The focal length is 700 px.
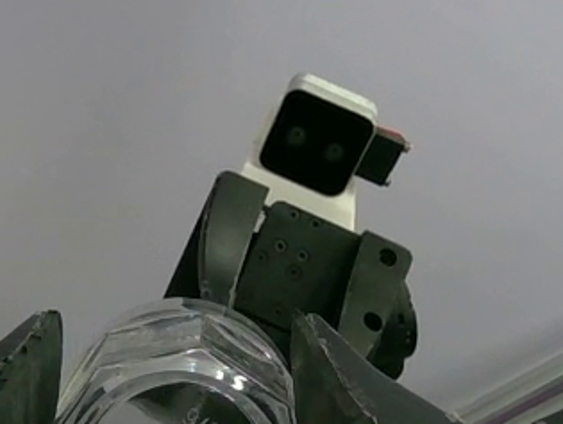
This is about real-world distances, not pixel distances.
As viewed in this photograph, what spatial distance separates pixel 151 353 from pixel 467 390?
26.98 inches

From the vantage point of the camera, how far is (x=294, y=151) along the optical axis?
31.0 centimetres

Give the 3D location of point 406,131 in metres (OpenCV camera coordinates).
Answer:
(0.121, -0.078, 0.707)

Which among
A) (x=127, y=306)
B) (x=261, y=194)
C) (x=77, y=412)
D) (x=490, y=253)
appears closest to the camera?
(x=77, y=412)

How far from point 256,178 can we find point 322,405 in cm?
20.3

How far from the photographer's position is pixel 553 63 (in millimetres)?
720

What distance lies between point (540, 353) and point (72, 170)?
0.537 meters

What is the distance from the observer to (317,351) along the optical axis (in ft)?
0.403

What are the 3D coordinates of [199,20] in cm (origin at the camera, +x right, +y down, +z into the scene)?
(-7.7, -17.6, 65.1)

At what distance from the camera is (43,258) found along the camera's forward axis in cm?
66.5

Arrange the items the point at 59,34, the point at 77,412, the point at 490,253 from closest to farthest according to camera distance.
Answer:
the point at 77,412 → the point at 59,34 → the point at 490,253

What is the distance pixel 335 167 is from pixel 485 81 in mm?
450

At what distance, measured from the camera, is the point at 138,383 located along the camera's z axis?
0.464 feet

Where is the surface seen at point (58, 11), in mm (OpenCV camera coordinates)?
(-204, -182, 627)

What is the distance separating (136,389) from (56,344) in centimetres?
1.9

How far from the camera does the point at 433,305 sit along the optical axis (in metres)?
0.749

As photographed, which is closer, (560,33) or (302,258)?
(302,258)

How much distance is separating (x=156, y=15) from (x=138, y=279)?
0.833 ft

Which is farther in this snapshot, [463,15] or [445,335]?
[445,335]

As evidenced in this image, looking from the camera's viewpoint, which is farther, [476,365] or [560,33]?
[476,365]

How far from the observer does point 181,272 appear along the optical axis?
27.8 cm

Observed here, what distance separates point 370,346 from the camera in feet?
0.860

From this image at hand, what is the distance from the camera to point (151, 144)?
665 mm
